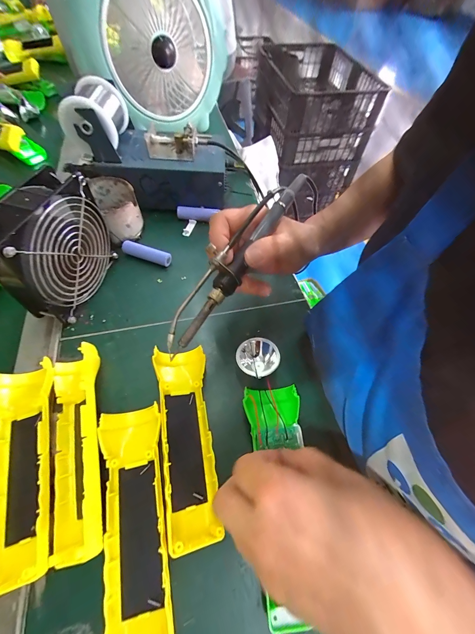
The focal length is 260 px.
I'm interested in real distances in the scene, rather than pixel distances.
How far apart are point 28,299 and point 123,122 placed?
28.0cm

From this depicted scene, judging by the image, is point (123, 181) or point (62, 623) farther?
point (123, 181)

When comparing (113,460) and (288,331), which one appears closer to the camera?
(113,460)

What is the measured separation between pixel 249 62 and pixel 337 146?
1.554 m

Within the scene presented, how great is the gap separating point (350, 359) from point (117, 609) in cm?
23.9

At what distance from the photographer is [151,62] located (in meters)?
0.455

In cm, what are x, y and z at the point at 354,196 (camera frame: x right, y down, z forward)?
(13.6, -14.1, 29.9)

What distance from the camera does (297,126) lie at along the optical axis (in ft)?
3.499

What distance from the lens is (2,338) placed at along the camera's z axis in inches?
12.33

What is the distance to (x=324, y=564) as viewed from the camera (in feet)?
0.377

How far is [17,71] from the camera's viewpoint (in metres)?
0.580

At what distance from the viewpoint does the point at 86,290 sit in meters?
0.300

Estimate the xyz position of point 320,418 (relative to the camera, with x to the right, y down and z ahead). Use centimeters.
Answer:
(8.4, 10.3, 25.9)

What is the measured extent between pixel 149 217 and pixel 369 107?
119.4cm

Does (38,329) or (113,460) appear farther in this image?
(38,329)

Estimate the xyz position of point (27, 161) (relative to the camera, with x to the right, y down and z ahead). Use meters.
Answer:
(-0.373, -0.277, 0.454)

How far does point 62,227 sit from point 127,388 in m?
0.169

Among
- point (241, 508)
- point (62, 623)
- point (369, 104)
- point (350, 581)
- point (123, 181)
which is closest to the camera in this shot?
point (350, 581)

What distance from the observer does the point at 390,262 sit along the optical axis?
16.6 centimetres

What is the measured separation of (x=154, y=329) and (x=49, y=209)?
149 mm

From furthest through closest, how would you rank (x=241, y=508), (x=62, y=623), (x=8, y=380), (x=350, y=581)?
(x=8, y=380) > (x=62, y=623) > (x=241, y=508) > (x=350, y=581)

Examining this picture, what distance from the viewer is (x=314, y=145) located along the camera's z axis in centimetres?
111.5

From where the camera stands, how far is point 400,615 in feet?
0.332
